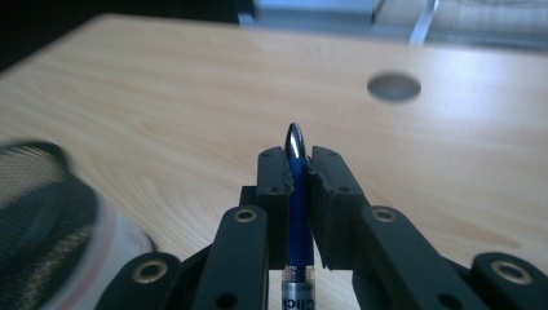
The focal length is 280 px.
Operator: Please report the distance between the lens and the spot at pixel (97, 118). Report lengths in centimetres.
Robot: about 34.4 cm
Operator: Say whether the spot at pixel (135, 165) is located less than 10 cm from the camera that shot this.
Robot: no
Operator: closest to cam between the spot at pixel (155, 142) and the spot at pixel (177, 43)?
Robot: the spot at pixel (155, 142)
